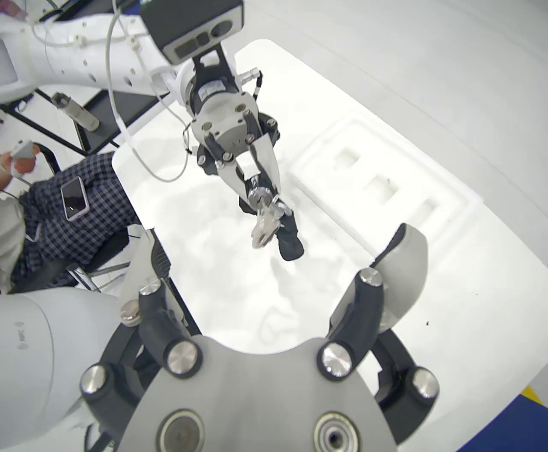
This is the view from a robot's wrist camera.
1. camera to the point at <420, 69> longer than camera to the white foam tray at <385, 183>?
Yes.
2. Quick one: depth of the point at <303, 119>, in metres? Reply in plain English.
In this image, the depth of the point at <303, 119> is roughly 0.487 metres.
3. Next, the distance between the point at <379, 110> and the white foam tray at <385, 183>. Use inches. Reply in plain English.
The straight-line distance between the point at <379, 110> and the white foam tray at <385, 183> is 37.6 inches.
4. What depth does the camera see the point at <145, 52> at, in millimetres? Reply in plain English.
In this image, the depth of the point at <145, 52> is roughly 249 millimetres.
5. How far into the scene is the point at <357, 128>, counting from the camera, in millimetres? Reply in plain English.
Relative to the camera, the point at <357, 128> sits at a depth of 427 millimetres.
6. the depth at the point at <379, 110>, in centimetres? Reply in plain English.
Seen from the camera, the point at <379, 110> lies at a depth of 109.1 centimetres.
